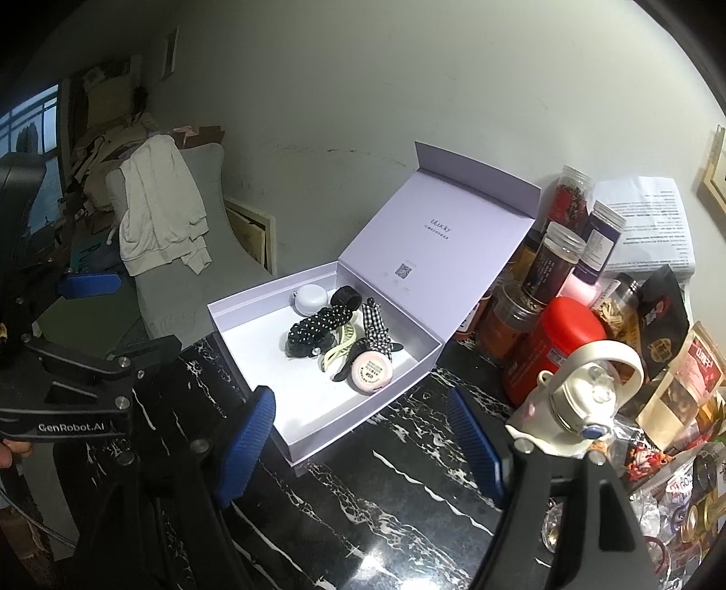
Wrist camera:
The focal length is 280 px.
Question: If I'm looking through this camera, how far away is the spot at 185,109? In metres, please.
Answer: 1.004 metres

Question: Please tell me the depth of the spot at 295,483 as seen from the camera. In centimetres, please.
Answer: 24.3 centimetres

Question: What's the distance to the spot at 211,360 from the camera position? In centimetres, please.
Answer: 33.9 centimetres

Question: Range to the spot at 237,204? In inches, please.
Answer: 39.4 inches

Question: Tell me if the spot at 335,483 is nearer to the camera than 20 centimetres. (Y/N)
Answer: N

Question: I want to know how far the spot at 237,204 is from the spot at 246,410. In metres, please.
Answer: 1.130 metres

